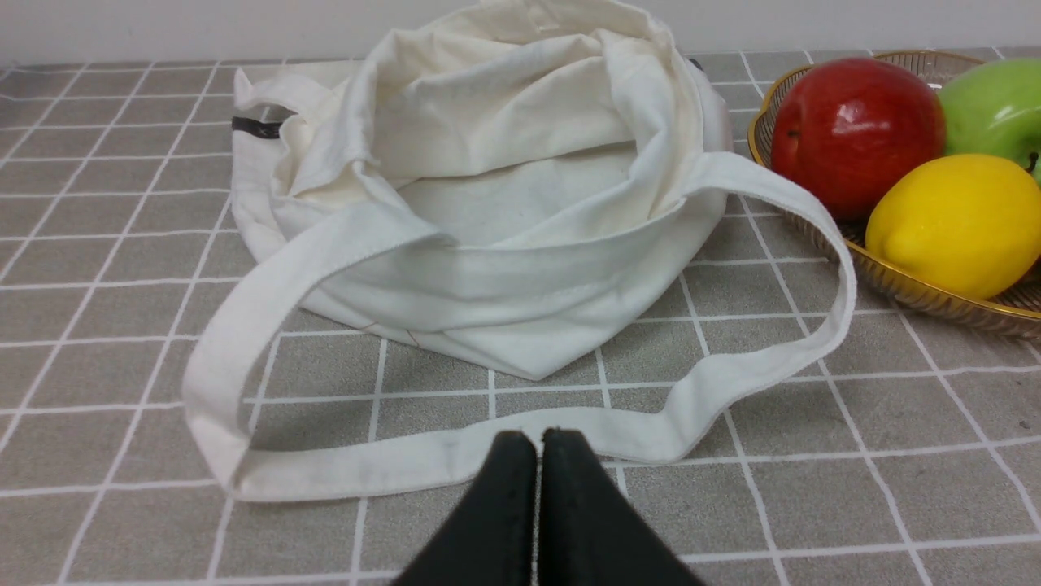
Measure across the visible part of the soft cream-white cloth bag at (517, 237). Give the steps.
Actual size ~ 19.6 cm
Opposite edges: (255, 267), (819, 204)
Size in the image = sqrt((819 - 255)**2 + (267 - 204)**2) = 568 px
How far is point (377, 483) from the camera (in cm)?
27.1
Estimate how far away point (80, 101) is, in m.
0.496
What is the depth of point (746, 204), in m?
0.409
